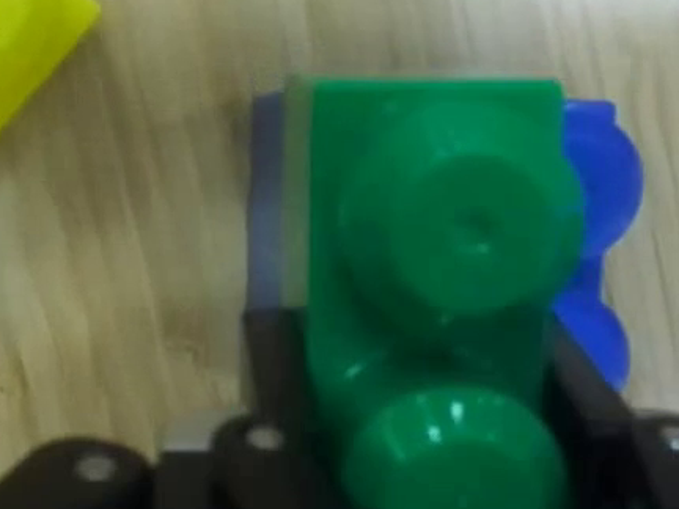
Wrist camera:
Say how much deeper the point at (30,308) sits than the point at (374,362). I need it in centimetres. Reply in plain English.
Roughly 9.4 centimetres.
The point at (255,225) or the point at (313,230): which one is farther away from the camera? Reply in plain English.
That would be the point at (255,225).
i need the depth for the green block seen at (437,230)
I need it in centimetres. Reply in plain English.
It's roughly 12.8 centimetres from the lens.
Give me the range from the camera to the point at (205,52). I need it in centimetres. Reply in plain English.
Roughly 24.1 centimetres.
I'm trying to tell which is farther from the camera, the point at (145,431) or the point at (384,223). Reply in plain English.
My answer is the point at (145,431).
